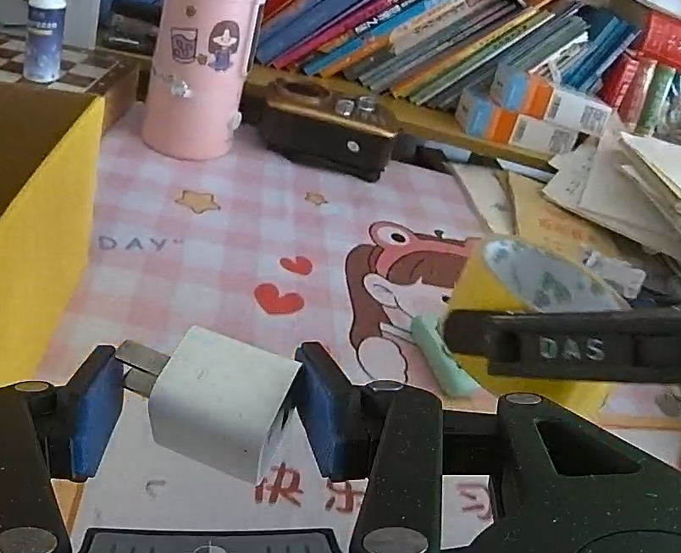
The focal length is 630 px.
| sensor-to-pixel <423, 295> distance | 46.8 cm. |
| farther target (pixel <19, 533>, pixel <355, 81>) | Pixel <355, 81>. |
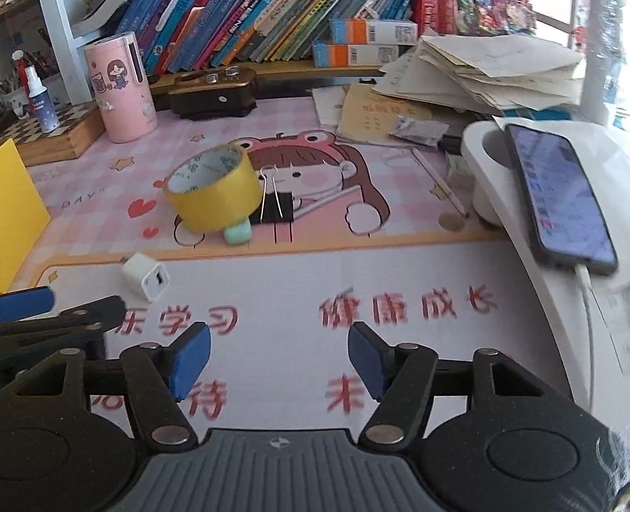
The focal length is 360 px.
| sensor-to-pixel <100, 404> distance | 20.0 cm. |
| farther target (pixel <270, 97>, pixel <490, 412>) | Pixel <270, 97>. |
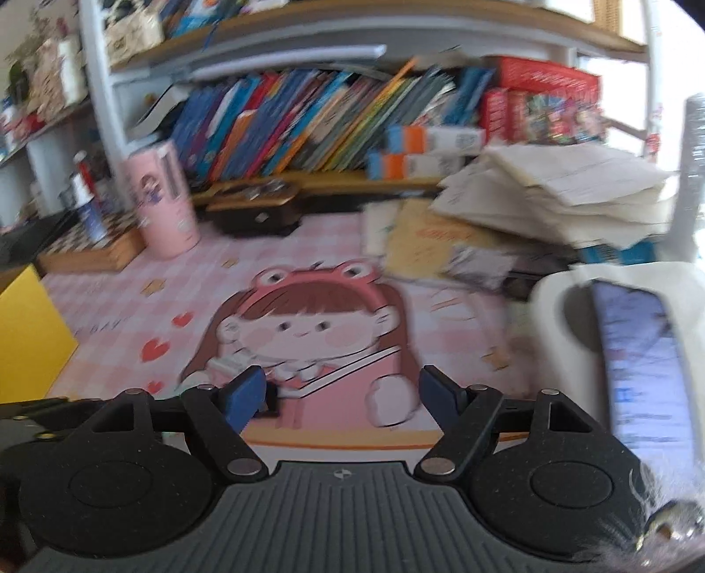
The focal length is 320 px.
| sensor-to-pixel <328, 74> distance | 43.2 cm. |
| farther target (pixel <613, 251>, pixel <338, 15>) | Pixel <338, 15>. |
